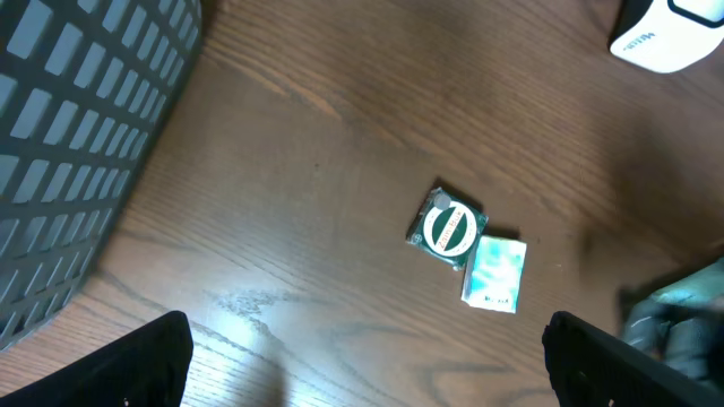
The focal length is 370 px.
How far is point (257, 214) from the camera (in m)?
0.379
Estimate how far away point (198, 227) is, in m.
0.372
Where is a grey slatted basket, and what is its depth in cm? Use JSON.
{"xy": [98, 55], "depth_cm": 21.0}
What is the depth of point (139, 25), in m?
0.235
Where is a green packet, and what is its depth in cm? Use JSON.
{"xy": [446, 230], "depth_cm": 37.7}
